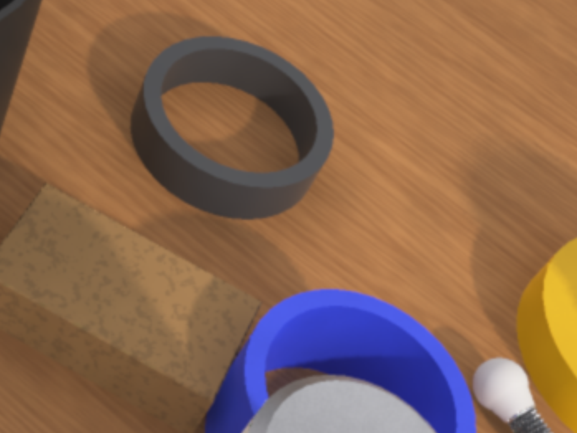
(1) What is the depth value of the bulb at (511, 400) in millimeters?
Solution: 516 mm
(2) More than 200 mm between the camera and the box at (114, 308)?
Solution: yep
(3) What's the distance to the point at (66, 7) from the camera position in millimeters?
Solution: 590 mm
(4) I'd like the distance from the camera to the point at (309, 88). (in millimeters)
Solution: 580 mm
